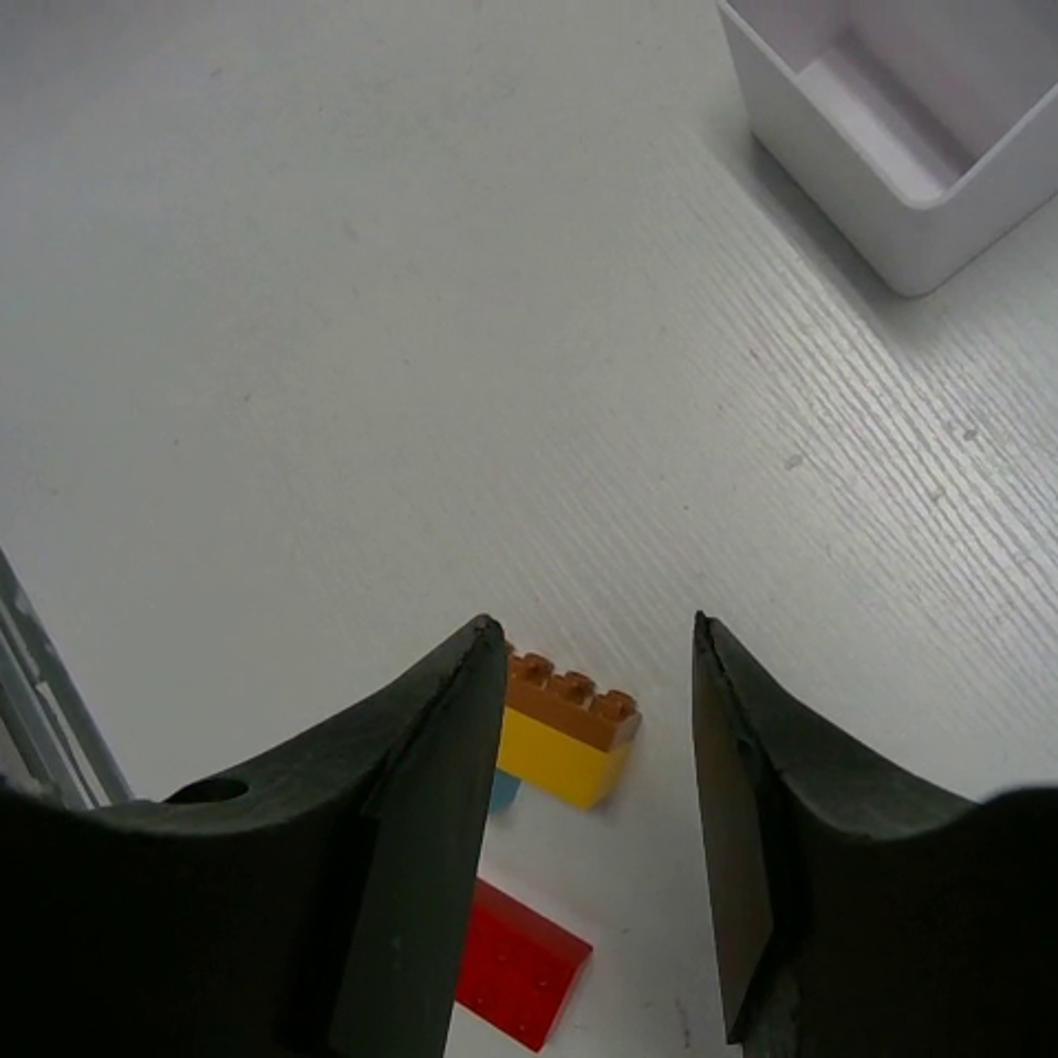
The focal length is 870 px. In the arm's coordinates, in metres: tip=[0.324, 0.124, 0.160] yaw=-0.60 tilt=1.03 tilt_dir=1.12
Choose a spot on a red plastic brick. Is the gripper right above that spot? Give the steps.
Red plastic brick: pixel (523, 959)
Going straight down, the gripper lands at: (717, 644)
Offset right in the picture ~ -0.062 m
Offset up in the picture ~ -0.103 m
Picture right, in the arm's axes = (cos(yaw), sin(yaw)) = (cos(-0.60), sin(-0.60)) = (0.825, -0.565)
Picture up, in the arm's axes = (-sin(yaw), cos(yaw)) = (0.565, 0.825)
Move = offset right * picture right + offset up * picture up = -0.062 * (0.825, -0.565) + (-0.103) * (0.565, 0.825) = (-0.109, -0.050) m
New position = tip + move = (0.324, 0.124) + (-0.109, -0.050) = (0.215, 0.074) m
Distance to move = sqrt((-0.109)**2 + (-0.050)**2) = 0.120 m
Lined up (within 0.02 m)? 0.120 >= 0.02, so no
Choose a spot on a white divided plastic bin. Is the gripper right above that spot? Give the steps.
White divided plastic bin: pixel (929, 120)
Going straight down, the gripper lands at: (717, 644)
Offset right in the picture ~ 0.074 m
Offset up in the picture ~ 0.174 m
Picture right, in the arm's axes = (cos(yaw), sin(yaw)) = (cos(-0.60), sin(-0.60)) = (0.825, -0.565)
Picture up, in the arm's axes = (-sin(yaw), cos(yaw)) = (0.565, 0.825)
Move = offset right * picture right + offset up * picture up = 0.074 * (0.825, -0.565) + 0.174 * (0.565, 0.825) = (0.159, 0.102) m
New position = tip + move = (0.324, 0.124) + (0.159, 0.102) = (0.483, 0.226) m
Distance to move = sqrt(0.159**2 + 0.102**2) = 0.189 m
Lined up (within 0.02 m)? 0.189 >= 0.02, so no
